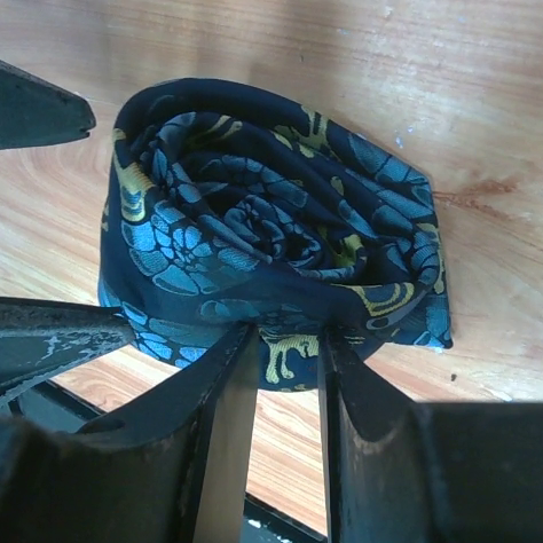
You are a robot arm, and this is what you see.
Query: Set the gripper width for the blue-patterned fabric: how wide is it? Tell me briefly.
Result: The blue-patterned fabric is approximately 92 mm in width.
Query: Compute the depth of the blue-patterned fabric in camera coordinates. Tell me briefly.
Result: From the lens, the blue-patterned fabric is about 134 mm away.
